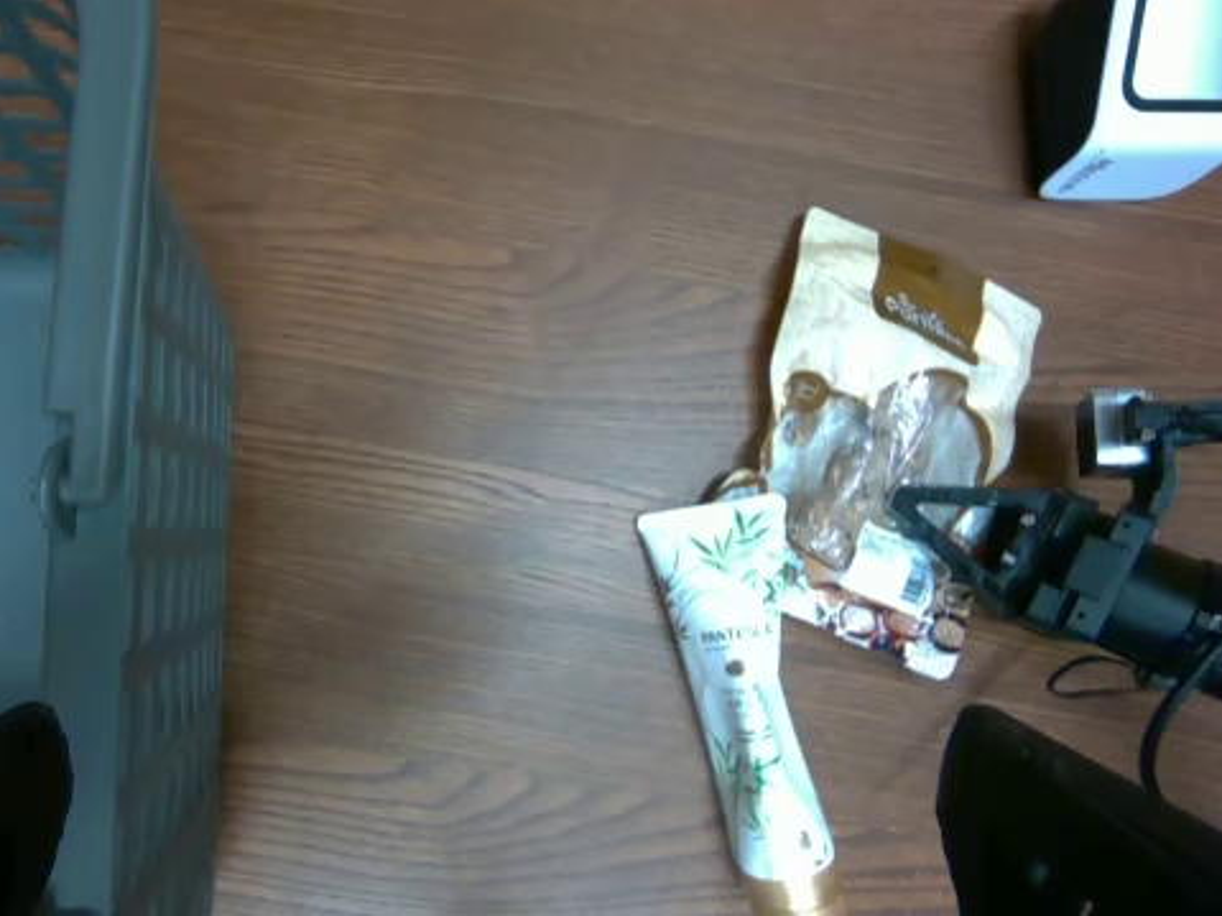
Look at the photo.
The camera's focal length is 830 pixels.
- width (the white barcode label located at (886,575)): 46 millimeters.
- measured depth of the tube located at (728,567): 430 millimeters.
